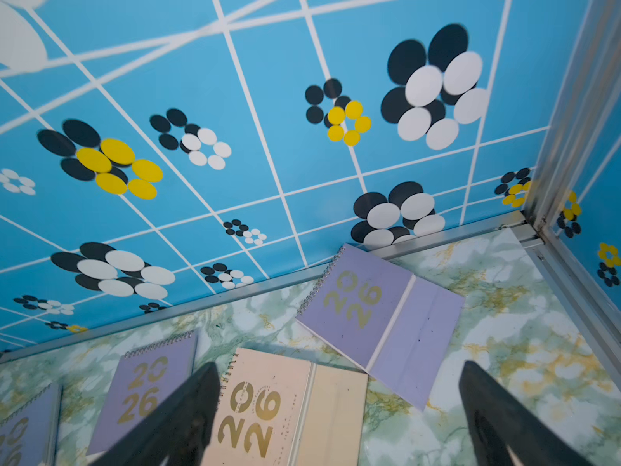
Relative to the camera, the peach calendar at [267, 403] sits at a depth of 37.0 cm.
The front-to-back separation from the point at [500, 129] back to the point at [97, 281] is 17.5 cm.
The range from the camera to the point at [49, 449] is 44.6 cm.
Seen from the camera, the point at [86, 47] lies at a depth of 25.3 cm.
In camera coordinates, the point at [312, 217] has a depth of 42.3 cm.
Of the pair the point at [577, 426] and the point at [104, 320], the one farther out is the point at [104, 320].
